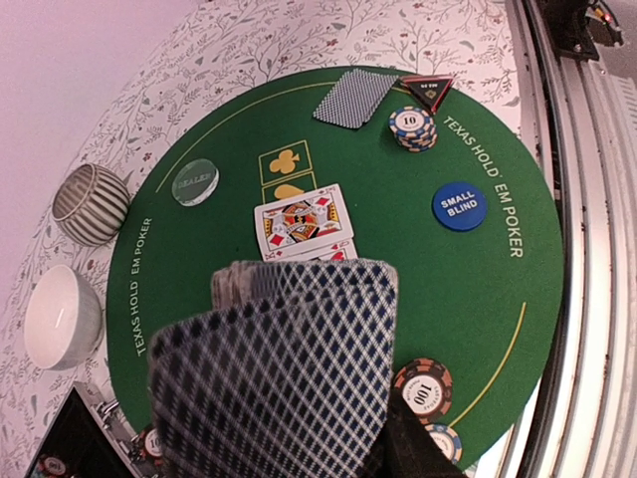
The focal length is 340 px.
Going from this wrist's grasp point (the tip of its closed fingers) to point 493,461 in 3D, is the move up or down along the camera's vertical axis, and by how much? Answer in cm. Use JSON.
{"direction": "down", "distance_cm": 11.3}

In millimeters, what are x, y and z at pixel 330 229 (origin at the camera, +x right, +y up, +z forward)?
(13, 4, 298)

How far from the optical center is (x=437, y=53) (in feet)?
1.228

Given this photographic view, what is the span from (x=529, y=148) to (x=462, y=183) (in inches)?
3.49

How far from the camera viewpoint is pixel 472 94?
33.1 centimetres

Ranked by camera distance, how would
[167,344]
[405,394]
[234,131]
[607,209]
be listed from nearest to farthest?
[167,344]
[405,394]
[607,209]
[234,131]

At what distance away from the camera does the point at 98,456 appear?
245mm

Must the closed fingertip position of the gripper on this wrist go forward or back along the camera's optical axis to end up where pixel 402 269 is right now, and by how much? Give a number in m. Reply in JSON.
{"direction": "forward", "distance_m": 0.174}

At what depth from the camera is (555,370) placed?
0.201 meters

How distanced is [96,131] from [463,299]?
2.162 feet

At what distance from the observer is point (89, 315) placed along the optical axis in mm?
282

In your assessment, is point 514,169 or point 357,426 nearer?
point 357,426

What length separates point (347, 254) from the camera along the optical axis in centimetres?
28.4

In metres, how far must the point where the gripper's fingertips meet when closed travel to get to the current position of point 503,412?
0.186

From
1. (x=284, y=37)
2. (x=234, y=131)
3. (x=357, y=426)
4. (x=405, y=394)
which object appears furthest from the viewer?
(x=284, y=37)

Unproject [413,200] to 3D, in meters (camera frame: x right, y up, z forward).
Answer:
(0.087, 0.030, 0.292)

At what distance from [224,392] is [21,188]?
64.0 cm

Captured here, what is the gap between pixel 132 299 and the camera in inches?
13.02

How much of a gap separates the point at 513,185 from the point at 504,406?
7.40 inches

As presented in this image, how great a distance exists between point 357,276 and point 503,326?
0.208 metres

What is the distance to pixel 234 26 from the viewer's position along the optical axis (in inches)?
21.89

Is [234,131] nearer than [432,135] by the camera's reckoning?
No

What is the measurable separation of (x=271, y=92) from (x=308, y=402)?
1.392 ft

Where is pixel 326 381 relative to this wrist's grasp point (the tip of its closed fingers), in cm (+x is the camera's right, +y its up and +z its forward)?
(0.2, 2.4, -3.4)

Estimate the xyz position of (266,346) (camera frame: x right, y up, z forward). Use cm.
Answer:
(-0.8, -1.8, 5.2)

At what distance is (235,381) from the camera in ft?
0.153

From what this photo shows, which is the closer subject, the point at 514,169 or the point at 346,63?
the point at 514,169
